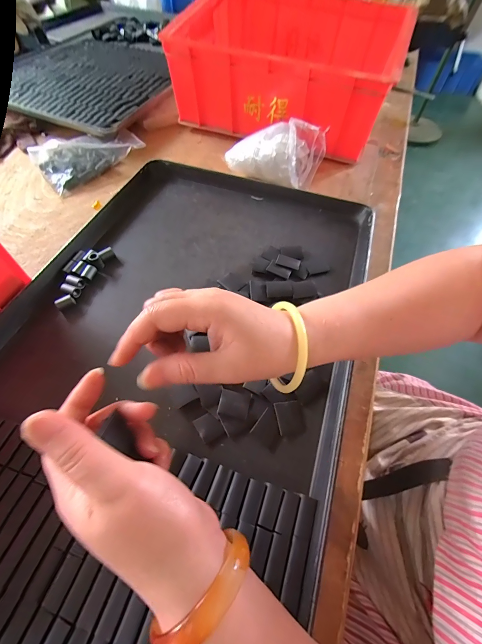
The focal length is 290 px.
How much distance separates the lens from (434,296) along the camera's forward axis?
0.25 metres

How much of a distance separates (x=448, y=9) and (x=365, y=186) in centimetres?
76.0

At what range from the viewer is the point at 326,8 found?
596 mm

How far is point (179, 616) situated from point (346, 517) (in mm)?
192

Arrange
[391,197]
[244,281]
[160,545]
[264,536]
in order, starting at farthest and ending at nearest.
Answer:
[391,197]
[244,281]
[264,536]
[160,545]

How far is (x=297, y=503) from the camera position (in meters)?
0.25

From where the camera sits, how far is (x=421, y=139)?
2200 millimetres

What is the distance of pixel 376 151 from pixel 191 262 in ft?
1.58

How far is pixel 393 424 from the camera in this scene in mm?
390

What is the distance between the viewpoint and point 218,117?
0.58 m

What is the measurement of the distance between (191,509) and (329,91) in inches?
23.38

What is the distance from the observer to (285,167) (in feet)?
1.48

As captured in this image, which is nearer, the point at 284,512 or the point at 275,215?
the point at 284,512

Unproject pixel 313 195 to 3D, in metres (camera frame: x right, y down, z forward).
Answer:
(0.117, -0.205, 0.474)

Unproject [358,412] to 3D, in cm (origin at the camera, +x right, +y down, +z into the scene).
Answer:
(13.0, 10.0, 32.3)

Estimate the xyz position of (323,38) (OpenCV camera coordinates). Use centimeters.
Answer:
(18.2, -62.2, 63.8)

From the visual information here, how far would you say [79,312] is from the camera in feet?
1.21

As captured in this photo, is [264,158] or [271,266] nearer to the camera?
[271,266]

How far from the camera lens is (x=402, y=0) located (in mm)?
794

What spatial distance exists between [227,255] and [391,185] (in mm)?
378

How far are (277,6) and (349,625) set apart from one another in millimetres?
1014

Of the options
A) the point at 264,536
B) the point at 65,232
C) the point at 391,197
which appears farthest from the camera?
the point at 391,197

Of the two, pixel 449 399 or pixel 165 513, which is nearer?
pixel 165 513
